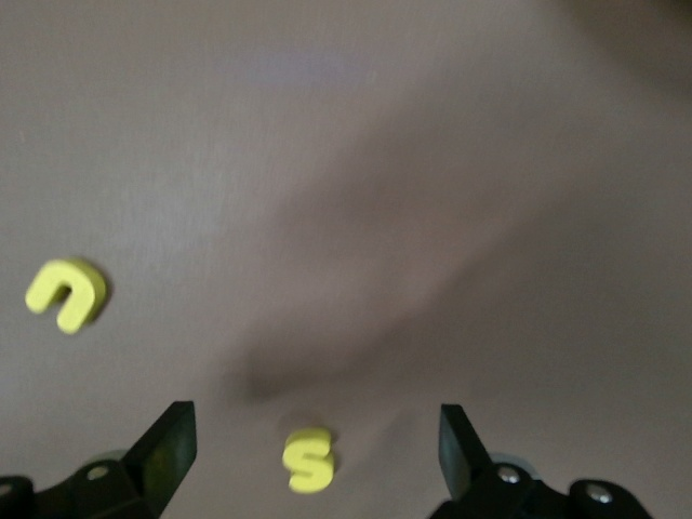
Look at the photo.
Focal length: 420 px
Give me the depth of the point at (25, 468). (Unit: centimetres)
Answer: 18.3 centimetres.
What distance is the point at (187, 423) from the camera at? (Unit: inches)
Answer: 5.6 inches.
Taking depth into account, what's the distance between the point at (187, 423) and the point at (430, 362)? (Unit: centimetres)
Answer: 9.5 centimetres.
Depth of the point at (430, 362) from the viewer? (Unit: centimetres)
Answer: 17.2 centimetres.
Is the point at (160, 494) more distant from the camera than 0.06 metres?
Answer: Yes.
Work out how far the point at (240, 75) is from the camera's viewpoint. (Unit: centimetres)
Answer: 15.6 centimetres.
